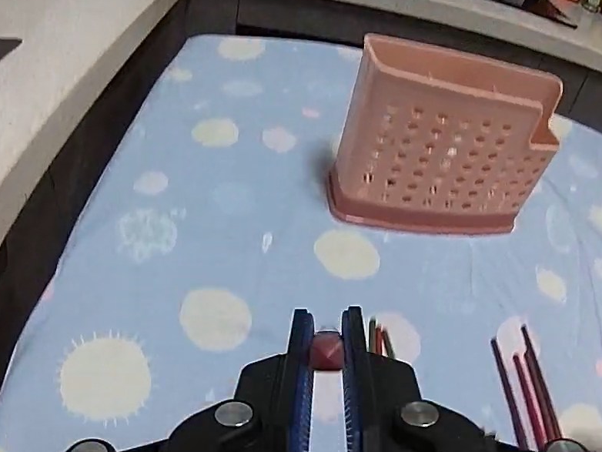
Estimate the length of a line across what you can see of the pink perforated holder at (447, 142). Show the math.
Physical size ≈ 15.9 cm
Edges: (427, 232), (470, 55)
Size in pixels = √((470 - 427)² + (232 - 55)²) = 182 px
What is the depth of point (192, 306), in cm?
31.2
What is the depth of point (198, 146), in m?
0.43
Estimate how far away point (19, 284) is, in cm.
30.5
